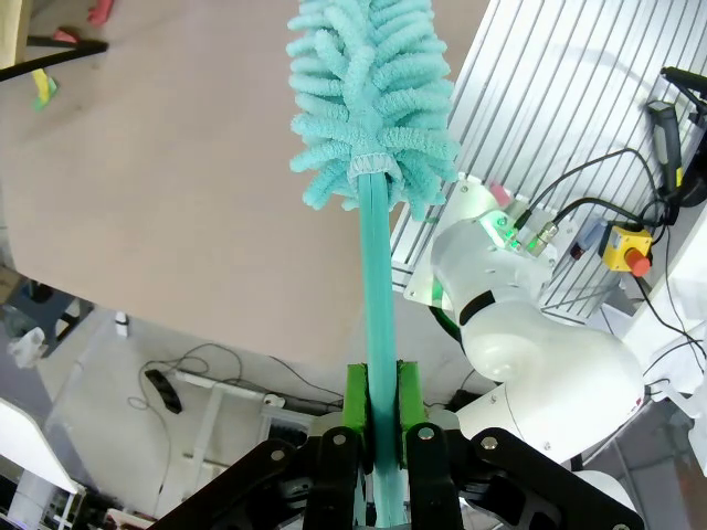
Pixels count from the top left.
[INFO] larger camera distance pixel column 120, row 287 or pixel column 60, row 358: pixel column 60, row 358
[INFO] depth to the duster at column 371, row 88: 5.2 inches
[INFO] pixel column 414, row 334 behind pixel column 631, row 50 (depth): 51.2 inches
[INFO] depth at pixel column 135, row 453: 100.9 inches
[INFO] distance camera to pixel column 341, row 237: 19.4 inches
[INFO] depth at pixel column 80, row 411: 90.9 inches
